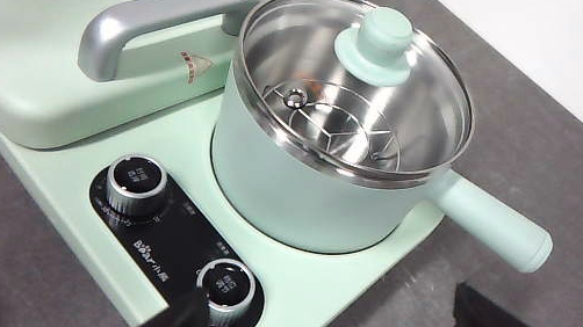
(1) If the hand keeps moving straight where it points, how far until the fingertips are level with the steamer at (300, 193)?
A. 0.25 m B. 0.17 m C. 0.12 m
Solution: B. 0.17 m
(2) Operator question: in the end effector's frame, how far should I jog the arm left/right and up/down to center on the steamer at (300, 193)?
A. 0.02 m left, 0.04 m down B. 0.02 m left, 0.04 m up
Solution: A. 0.02 m left, 0.04 m down
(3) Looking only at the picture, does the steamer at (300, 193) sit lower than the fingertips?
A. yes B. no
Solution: B. no
